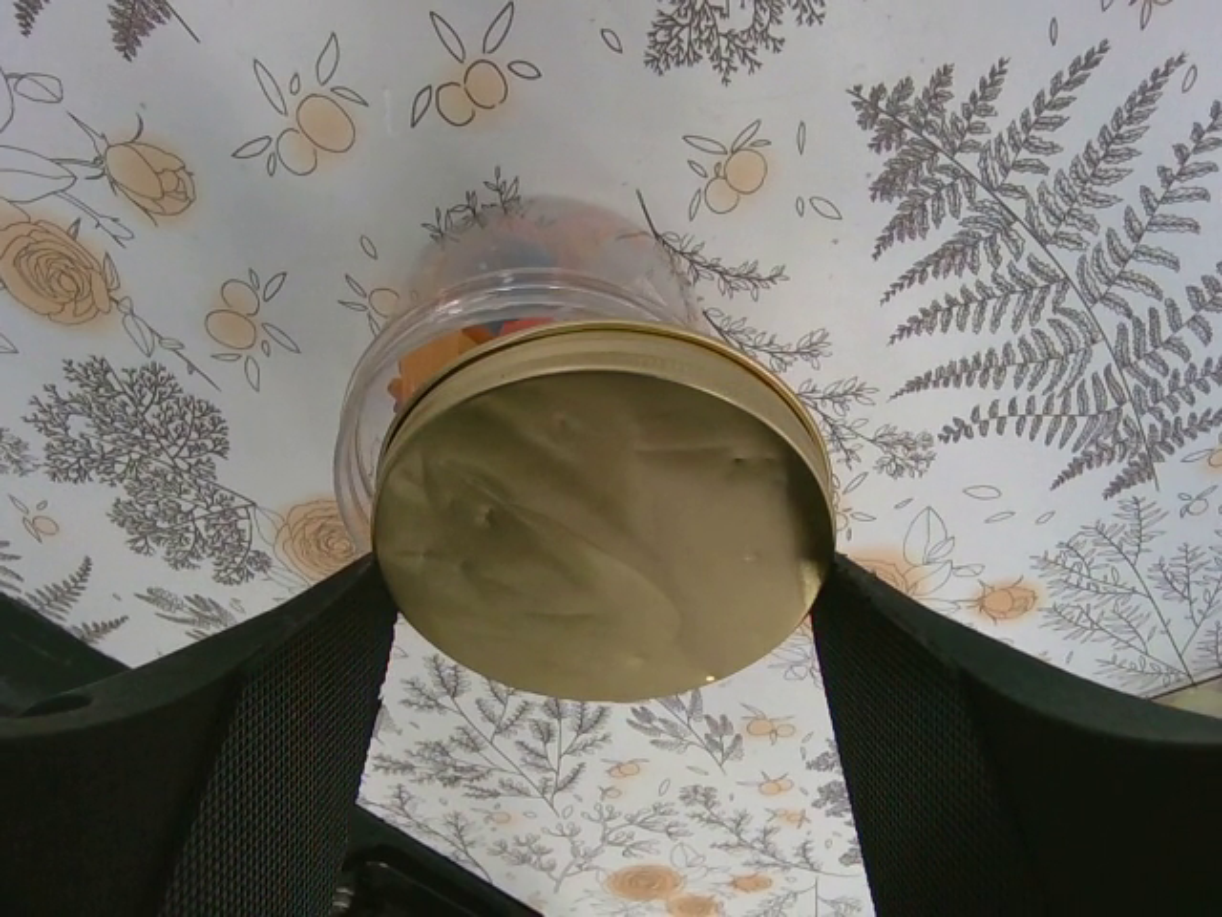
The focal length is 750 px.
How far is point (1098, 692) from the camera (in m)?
0.080
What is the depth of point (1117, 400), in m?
0.213
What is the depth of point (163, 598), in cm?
25.2
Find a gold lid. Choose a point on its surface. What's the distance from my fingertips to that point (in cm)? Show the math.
Where the fingertips would meet: at (604, 563), depth ≈ 14.9 cm
Gold lid: at (604, 526), depth ≈ 12.6 cm
Ahead = object depth − fingertip depth = 12.6 − 14.9 = -2.3 cm
Right of the fingertips ≈ 0.0 cm
Down from the fingertips ≈ -0.9 cm
Total distance = √(ahead² + right² + down²) = √((-2.3)² + 0.0² + (-0.9)²) = 2.5 cm
